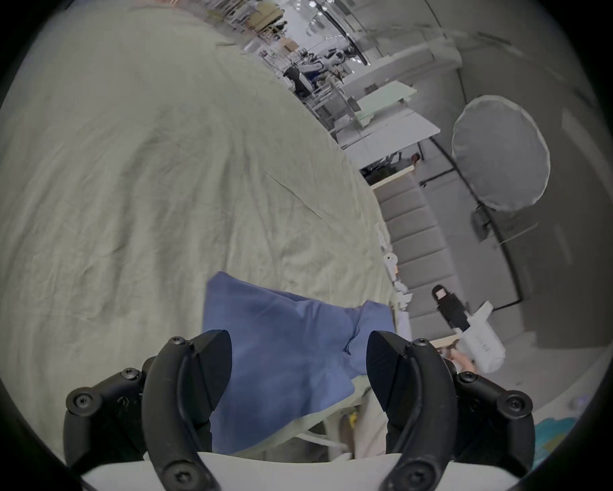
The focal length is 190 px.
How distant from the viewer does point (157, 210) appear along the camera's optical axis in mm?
131

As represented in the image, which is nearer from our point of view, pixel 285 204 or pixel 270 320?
pixel 270 320

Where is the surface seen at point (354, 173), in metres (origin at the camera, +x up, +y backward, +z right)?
(0.425, -1.052, 0.285)

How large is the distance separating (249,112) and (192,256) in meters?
0.33

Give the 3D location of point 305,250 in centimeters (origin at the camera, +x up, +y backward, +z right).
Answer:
(-0.8, -30.7, -0.1)

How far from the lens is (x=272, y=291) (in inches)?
8.43

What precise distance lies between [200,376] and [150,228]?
12.3 cm

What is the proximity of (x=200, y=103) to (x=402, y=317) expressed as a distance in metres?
1.07

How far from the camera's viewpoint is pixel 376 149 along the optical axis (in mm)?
2818

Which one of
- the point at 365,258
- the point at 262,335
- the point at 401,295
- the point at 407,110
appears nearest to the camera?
the point at 262,335

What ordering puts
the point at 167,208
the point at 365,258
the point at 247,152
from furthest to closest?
the point at 365,258, the point at 247,152, the point at 167,208

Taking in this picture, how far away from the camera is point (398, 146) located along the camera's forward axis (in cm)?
251.8

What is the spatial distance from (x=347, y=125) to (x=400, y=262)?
399.2 cm

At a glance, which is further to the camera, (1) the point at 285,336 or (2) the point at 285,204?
(2) the point at 285,204

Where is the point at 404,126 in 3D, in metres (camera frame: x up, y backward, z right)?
(2.096, -2.663, 1.736)

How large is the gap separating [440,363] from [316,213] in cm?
35.6

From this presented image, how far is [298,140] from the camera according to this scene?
484 millimetres

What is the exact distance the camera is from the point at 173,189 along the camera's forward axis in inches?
5.92

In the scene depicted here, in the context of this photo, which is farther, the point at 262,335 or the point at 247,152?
the point at 247,152

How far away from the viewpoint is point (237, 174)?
0.758ft

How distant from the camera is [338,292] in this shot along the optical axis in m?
0.35

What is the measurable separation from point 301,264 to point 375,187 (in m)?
1.33

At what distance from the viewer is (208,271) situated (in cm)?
15.8
